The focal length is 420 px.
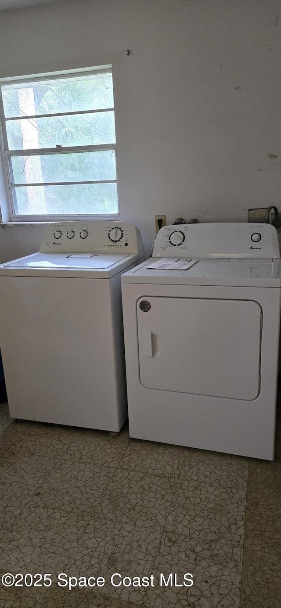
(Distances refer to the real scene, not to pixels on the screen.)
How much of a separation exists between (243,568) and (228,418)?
611 millimetres

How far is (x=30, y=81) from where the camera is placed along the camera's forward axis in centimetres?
263

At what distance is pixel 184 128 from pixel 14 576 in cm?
223

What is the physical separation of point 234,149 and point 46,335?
143 cm

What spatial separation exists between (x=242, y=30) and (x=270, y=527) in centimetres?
230

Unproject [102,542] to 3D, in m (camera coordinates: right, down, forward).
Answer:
(-0.13, 0.85, 1.49)

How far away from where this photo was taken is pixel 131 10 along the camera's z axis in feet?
7.51

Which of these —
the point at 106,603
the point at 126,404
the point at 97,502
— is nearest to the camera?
the point at 106,603

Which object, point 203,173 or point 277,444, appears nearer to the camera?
point 277,444

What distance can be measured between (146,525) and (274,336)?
2.88 feet

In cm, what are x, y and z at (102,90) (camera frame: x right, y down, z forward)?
(-23, -130, 252)

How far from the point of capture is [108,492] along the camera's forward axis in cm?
173

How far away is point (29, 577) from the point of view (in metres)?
1.37

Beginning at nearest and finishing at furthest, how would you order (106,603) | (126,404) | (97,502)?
(106,603), (97,502), (126,404)

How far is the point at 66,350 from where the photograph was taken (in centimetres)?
209

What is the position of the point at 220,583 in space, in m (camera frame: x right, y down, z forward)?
(0.25, 0.88, 1.31)

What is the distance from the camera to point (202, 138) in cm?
233

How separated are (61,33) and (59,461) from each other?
93.8 inches

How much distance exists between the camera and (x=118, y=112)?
8.02ft

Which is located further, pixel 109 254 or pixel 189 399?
pixel 109 254

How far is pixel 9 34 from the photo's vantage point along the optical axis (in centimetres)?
254

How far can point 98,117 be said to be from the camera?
2.57m
